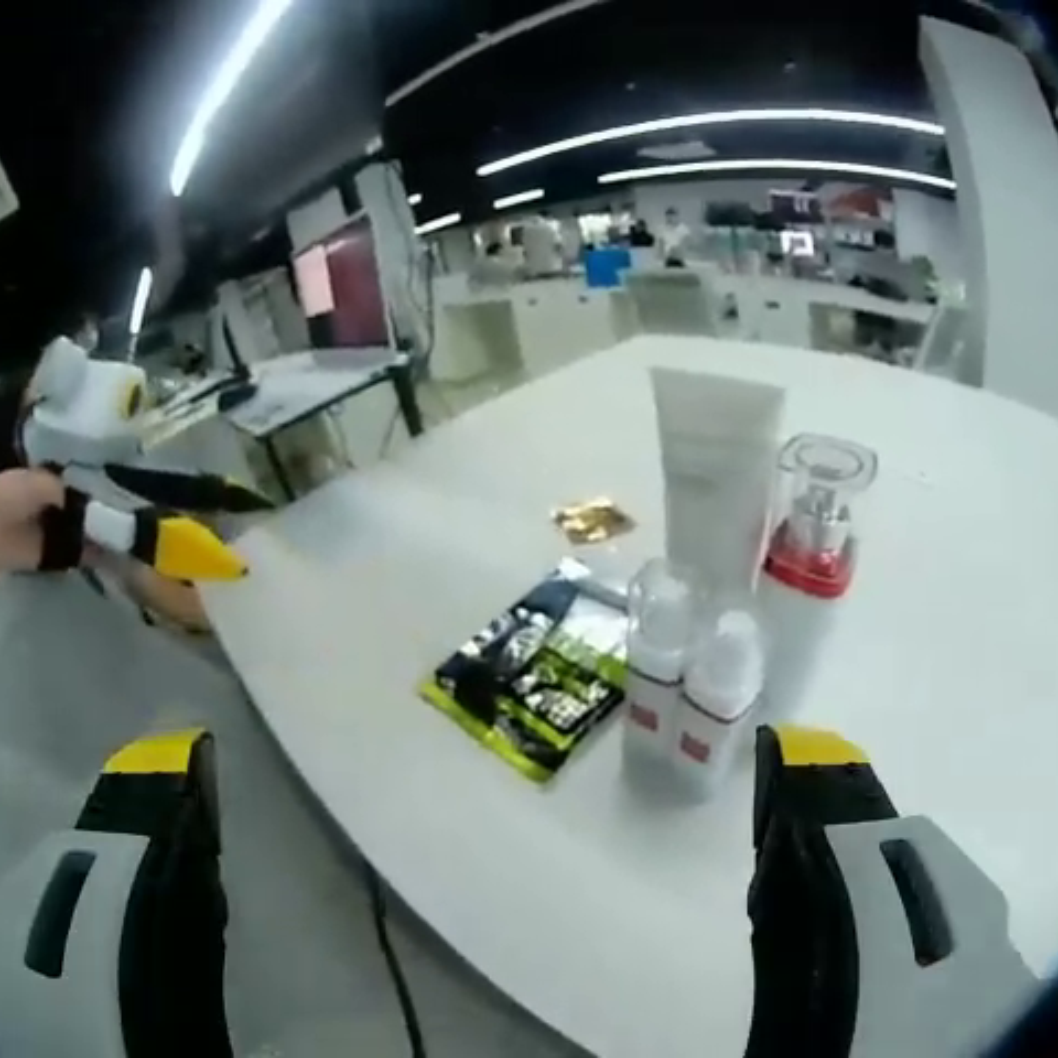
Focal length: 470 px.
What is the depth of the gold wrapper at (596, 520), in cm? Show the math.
Physical size ≈ 6.9 cm
Edges: (558, 529), (627, 514)
Apparent size = √((627 − 558)² + (529 − 514)²) = 71 px
Depth = focal length × physical size ÷ apparent size = 470 × 6.9 ÷ 71 = 45.7 cm
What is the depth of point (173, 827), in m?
0.057
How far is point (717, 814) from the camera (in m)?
0.183
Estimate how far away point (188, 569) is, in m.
0.201
